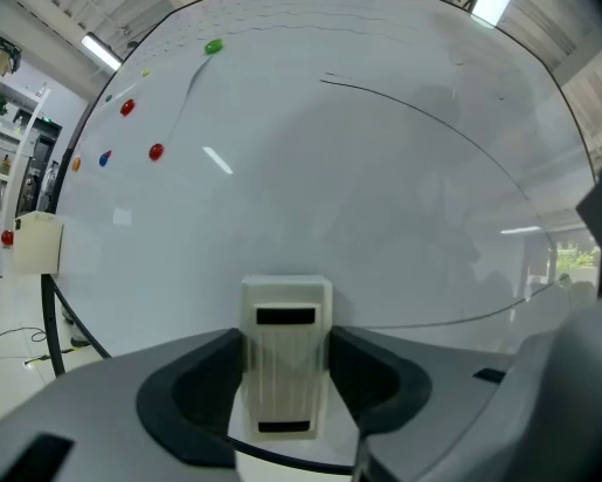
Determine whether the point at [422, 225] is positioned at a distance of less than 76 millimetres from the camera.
no
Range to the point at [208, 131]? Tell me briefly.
Roughly 150 millimetres from the viewpoint.
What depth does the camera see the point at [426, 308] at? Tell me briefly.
It's about 121 millimetres away.
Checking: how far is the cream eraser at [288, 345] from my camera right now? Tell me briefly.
That's 90 millimetres.
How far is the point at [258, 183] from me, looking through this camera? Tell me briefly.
Maybe 140 millimetres.
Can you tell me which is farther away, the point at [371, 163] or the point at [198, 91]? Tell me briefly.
The point at [198, 91] is the more distant one.
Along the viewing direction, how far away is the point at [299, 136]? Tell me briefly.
Close to 141 millimetres.
